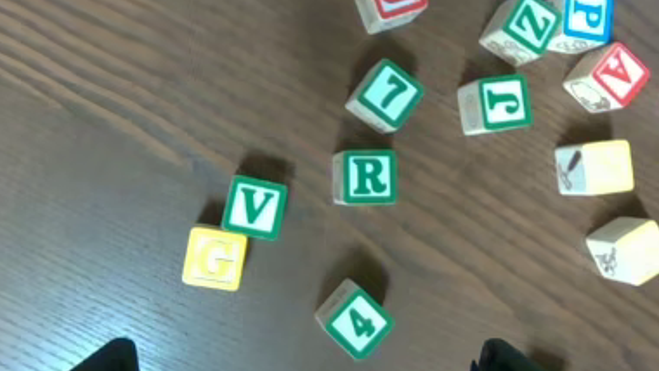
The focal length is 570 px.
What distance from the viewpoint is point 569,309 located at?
368mm

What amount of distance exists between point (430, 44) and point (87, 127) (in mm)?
212

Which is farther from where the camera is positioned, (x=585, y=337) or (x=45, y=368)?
(x=585, y=337)

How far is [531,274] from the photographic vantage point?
364mm

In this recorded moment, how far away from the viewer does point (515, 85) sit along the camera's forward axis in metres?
0.329

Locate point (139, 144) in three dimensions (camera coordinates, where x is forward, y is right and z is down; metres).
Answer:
(0.321, -0.110, -0.024)

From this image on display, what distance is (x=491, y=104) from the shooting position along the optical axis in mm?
327

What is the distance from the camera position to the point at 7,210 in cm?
30.7

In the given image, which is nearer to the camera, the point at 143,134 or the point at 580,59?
the point at 143,134

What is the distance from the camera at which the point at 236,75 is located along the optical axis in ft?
1.085

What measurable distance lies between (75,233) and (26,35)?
116 millimetres

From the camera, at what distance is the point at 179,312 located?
325mm

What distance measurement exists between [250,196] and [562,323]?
8.57 inches

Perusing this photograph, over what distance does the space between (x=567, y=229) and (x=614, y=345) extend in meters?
0.082

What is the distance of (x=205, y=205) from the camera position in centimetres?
32.7

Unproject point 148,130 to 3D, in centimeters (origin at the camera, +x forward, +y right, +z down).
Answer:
(32.1, -10.5, -3.2)

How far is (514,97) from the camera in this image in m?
0.329

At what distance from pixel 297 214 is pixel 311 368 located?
0.092 m

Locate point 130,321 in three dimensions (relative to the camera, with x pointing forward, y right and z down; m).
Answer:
(0.320, -0.114, 0.078)

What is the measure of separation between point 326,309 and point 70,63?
0.669 ft

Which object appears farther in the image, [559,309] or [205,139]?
[559,309]
